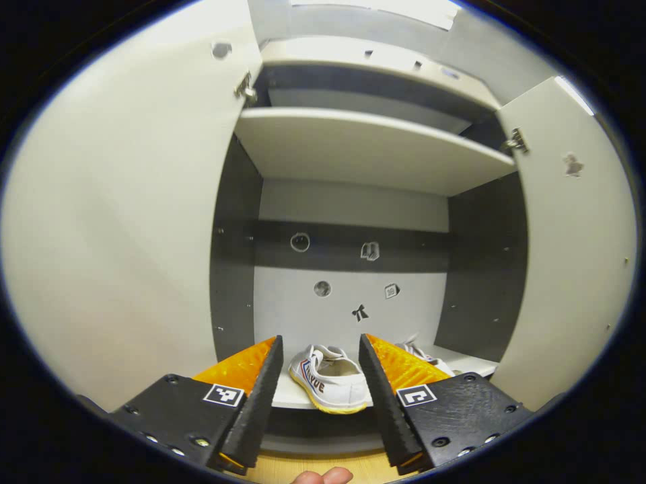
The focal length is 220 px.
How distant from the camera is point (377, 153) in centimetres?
33.9

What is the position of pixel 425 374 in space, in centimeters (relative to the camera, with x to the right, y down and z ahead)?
(5.1, 7.5, 7.9)

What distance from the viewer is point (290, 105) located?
401mm

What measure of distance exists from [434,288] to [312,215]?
1.207 ft

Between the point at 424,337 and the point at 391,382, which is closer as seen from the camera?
the point at 391,382

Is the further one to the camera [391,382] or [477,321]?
[477,321]

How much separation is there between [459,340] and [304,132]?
1.914 ft

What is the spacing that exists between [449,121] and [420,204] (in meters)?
0.259

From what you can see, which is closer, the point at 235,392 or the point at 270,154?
the point at 235,392

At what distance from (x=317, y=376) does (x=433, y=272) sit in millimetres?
402

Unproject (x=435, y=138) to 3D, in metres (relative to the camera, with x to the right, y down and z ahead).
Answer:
(0.168, -0.178, 0.255)

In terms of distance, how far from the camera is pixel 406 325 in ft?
1.587

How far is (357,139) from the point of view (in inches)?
11.79

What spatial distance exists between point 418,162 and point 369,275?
11.64 inches

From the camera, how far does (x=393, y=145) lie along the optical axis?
0.305 metres

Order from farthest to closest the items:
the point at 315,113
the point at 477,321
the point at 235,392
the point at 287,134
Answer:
the point at 477,321 → the point at 287,134 → the point at 315,113 → the point at 235,392

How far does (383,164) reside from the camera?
0.374 meters

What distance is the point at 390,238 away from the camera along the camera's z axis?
1.568 feet

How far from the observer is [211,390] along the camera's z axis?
6.1cm

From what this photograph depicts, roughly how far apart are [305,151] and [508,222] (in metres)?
0.410

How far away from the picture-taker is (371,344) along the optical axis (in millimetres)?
125

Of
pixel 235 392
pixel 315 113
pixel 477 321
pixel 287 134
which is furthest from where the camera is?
pixel 477 321

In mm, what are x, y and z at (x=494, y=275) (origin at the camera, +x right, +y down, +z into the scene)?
(342, 74, 323)
